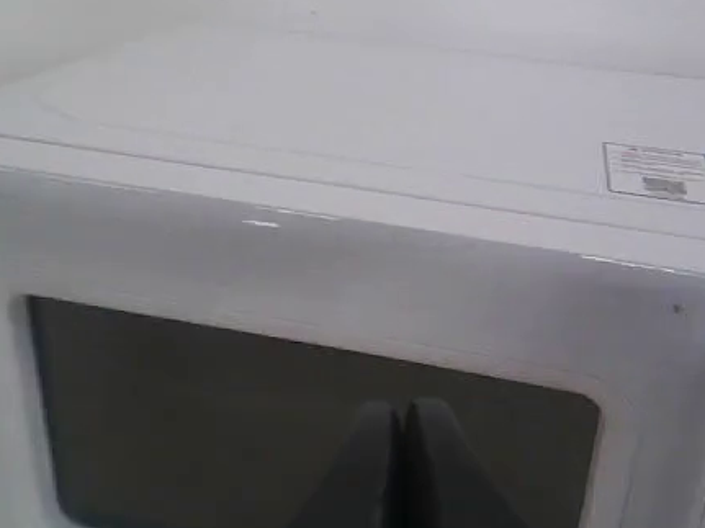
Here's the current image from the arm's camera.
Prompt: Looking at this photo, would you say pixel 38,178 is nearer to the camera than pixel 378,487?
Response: nope

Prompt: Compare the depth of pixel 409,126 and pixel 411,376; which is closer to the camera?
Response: pixel 411,376

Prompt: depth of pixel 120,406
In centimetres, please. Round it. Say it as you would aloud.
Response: thirty-five centimetres

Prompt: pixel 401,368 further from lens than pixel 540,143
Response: nope

